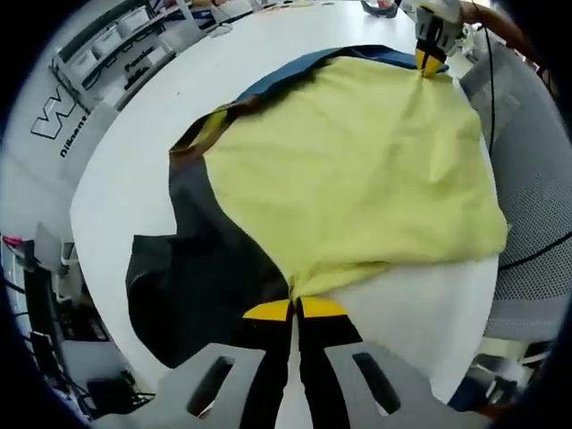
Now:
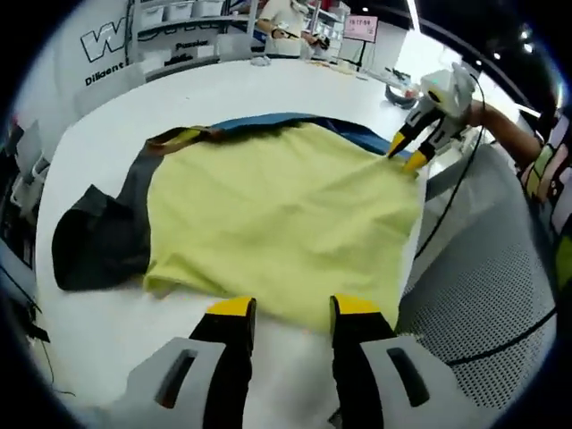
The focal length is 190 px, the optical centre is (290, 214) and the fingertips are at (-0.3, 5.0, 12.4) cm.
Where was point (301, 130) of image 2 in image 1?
[335, 67]
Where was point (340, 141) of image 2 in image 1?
[376, 66]
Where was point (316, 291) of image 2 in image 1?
[452, 221]
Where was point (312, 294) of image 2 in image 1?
[452, 225]
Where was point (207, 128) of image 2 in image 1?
[235, 102]
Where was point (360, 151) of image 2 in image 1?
[398, 70]
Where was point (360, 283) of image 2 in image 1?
[472, 199]
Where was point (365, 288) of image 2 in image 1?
[478, 201]
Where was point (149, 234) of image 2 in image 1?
[260, 248]
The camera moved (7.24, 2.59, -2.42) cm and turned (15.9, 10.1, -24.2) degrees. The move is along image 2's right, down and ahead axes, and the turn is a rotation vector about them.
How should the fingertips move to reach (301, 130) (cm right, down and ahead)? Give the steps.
Match in image 1: (335, 67)
Lens distortion: too large to triangulate
Estimated depth ≈ 28.8 cm
Right of the camera ≈ 1.9 cm
Down from the camera ≈ -13.5 cm
From the fingertips = (right, down, depth) - fingertips = (1.9, -13.5, 28.8) - (-0.3, 5.0, 12.4) = (2.2, -18.5, 16.4) cm
Is that point where the fingertips would close? no
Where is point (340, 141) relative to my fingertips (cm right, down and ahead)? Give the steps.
Match in image 1: (376, 66)
Lens distortion: too large to triangulate
Estimated depth ≈ 28.7 cm
Right of the camera ≈ 8.2 cm
Down from the camera ≈ -11.8 cm
From the fingertips = (right, down, depth) - fingertips = (8.2, -11.8, 28.7) - (-0.3, 5.0, 12.4) = (8.5, -16.8, 16.3) cm
Is that point where the fingertips would close? no
